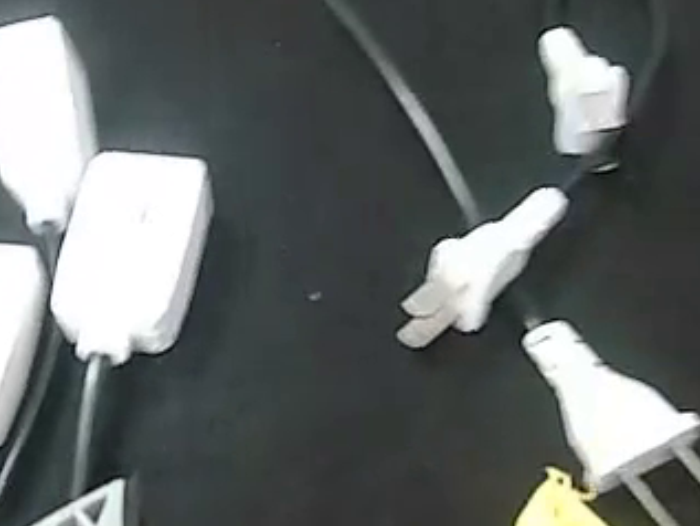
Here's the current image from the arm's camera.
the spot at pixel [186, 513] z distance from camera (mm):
218
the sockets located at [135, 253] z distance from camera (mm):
232
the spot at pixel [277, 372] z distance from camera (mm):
239
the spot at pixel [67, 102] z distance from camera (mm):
251
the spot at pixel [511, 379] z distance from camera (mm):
240
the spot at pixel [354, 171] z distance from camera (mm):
272
